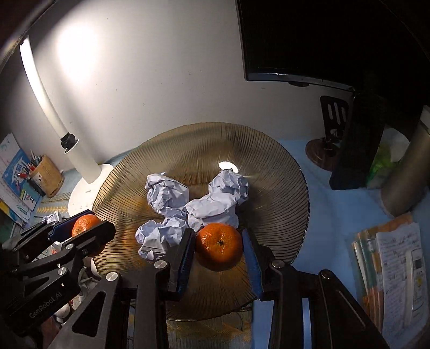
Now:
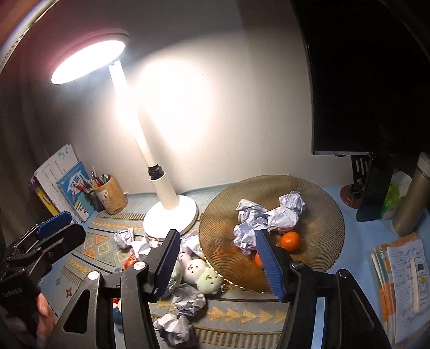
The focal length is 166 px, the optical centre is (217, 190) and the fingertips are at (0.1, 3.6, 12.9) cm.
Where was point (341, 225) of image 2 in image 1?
[304, 199]
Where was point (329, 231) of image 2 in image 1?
[288, 209]
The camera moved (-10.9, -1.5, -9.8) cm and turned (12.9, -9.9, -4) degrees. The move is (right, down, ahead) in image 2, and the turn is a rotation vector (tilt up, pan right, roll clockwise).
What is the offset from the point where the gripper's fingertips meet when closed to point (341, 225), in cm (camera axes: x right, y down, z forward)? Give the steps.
Same point in image 1: (304, 199)
Lens distortion: too large to triangulate
Depth ≈ 22.6 cm
Right of the camera ≈ 22.0 cm
Down from the camera ≈ 6.2 cm
From the fingertips = (right, down, depth) - fingertips = (22.0, 6.2, 22.6) - (0.1, 3.6, 12.9) = (21.9, 2.6, 9.7) cm
If I closed now, would that point be between the fingertips? no
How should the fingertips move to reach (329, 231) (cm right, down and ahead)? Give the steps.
Same point in image 1: (288, 209)
Lens distortion: too large to triangulate
Depth ≈ 25.8 cm
Right of the camera ≈ 21.6 cm
Down from the camera ≈ 7.9 cm
From the fingertips = (right, down, depth) - fingertips = (21.6, 7.9, 25.8) - (0.1, 3.6, 12.9) = (21.5, 4.3, 12.9) cm
If I closed now, would that point be between the fingertips? no
